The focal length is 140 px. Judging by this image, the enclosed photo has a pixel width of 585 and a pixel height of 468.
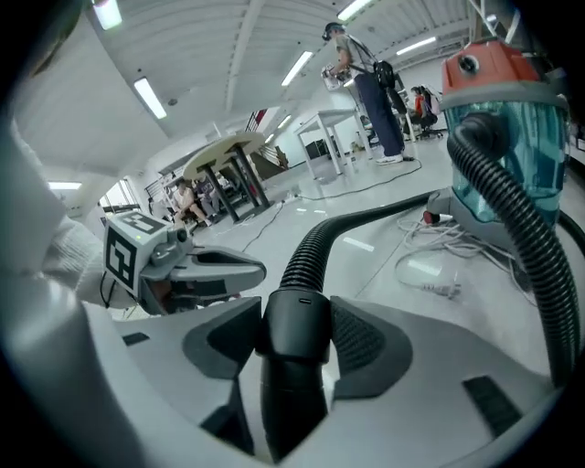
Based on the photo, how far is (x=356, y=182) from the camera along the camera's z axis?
102.7 cm

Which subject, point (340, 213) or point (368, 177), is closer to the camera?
point (340, 213)

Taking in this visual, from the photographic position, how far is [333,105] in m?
3.958

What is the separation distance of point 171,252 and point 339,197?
89.8cm

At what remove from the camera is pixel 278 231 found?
0.809m

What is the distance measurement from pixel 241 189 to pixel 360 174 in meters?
2.690

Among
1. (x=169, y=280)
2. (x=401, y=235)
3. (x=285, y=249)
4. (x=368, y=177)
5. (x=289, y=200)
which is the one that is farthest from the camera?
(x=289, y=200)

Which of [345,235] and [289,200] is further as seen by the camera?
[289,200]

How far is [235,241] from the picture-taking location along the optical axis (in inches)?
39.52

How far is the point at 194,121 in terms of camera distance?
2913 millimetres

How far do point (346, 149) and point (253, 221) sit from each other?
17.739 feet

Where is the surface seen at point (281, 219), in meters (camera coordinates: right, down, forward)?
(-0.078, -0.073, 0.966)

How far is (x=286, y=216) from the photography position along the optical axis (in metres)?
0.988

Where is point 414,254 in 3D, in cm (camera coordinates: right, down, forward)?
(31.2, 6.3, 28.6)

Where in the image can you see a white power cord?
(448,251)

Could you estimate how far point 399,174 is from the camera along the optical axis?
80.7 centimetres

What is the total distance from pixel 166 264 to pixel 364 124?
6128 millimetres

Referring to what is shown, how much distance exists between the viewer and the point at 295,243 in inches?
23.59
